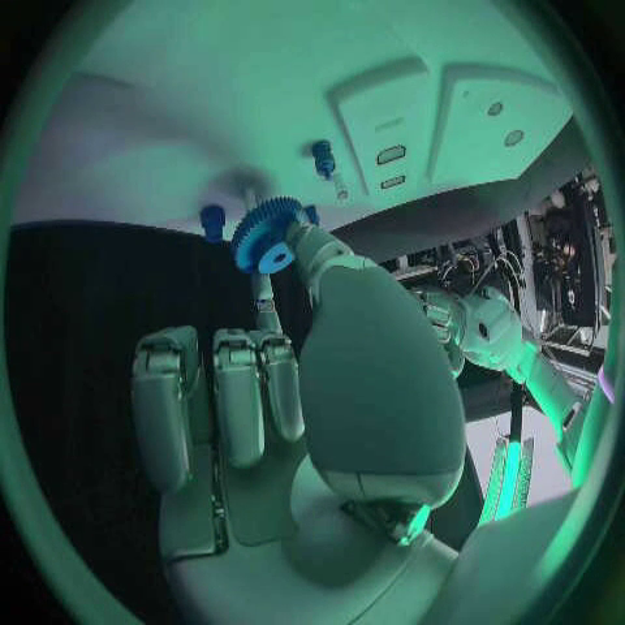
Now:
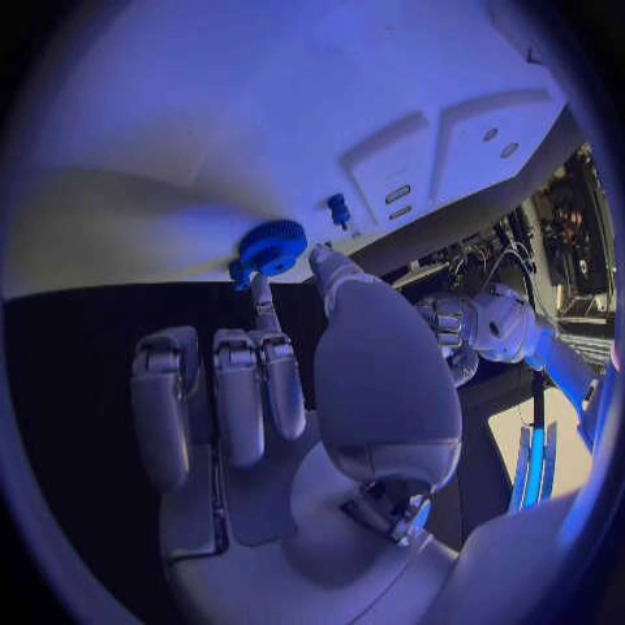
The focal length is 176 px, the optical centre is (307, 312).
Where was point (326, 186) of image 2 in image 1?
[309, 126]
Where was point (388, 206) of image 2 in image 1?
[380, 168]
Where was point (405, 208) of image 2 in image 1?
[398, 178]
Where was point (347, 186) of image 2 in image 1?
[333, 131]
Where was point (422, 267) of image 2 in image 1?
[410, 267]
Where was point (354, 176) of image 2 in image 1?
[343, 117]
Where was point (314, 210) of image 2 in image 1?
[296, 155]
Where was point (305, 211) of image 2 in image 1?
[285, 155]
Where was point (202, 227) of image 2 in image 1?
[169, 155]
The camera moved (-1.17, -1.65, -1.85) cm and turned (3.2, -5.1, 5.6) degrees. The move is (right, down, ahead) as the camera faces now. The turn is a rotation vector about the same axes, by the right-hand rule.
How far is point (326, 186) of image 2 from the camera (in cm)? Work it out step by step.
Same point in image 1: (309, 126)
Lens distortion: too large to triangulate
Depth by eye ≈ 10.6 cm
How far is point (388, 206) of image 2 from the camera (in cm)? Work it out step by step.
Same point in image 1: (380, 168)
Lens distortion: too large to triangulate
Depth by eye ≈ 13.6 cm
